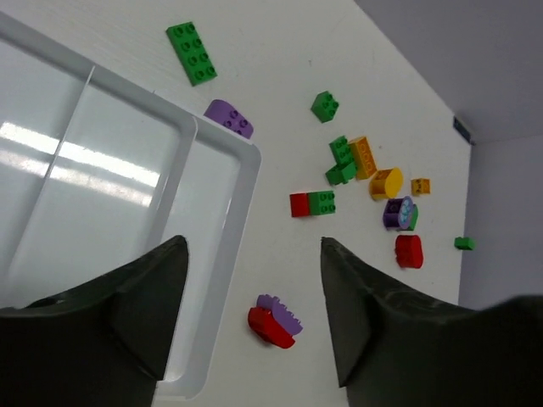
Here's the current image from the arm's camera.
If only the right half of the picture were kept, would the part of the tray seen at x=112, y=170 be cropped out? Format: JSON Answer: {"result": "yes"}
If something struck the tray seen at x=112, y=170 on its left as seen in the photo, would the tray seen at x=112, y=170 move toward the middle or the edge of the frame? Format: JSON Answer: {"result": "the middle"}
